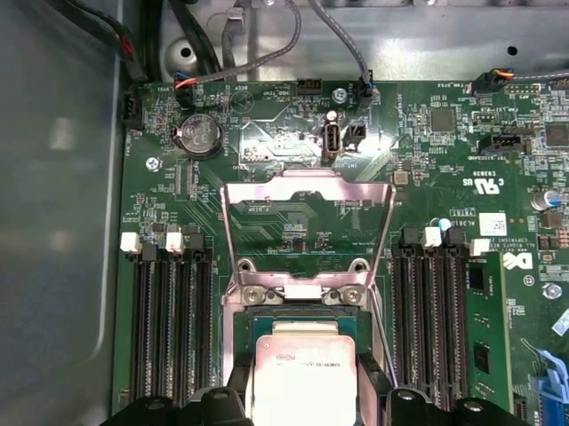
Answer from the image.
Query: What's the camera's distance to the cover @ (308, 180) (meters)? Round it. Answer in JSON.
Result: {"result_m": 0.12}
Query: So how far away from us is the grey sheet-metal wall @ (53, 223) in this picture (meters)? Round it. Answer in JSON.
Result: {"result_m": 0.13}
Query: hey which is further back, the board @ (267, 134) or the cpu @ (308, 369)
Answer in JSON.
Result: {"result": "board"}
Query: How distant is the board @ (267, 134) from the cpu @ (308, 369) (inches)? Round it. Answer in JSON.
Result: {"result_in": 4}
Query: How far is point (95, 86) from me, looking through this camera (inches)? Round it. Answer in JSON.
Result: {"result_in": 6}
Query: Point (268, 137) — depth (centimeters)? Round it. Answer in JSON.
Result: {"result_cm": 18}
